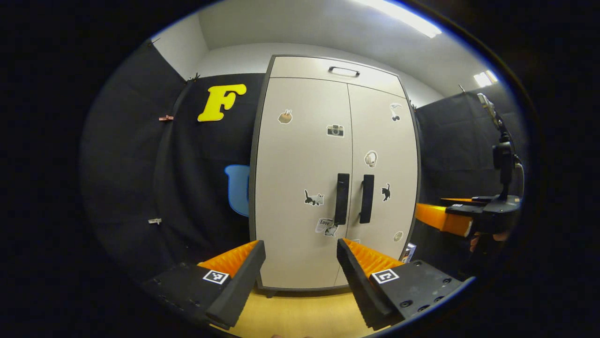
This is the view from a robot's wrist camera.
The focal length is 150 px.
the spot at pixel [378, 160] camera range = 39 cm
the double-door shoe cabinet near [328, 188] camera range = 38 cm
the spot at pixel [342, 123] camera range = 39 cm
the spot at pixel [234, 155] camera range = 74 cm
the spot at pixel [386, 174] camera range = 39 cm
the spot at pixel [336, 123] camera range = 39 cm
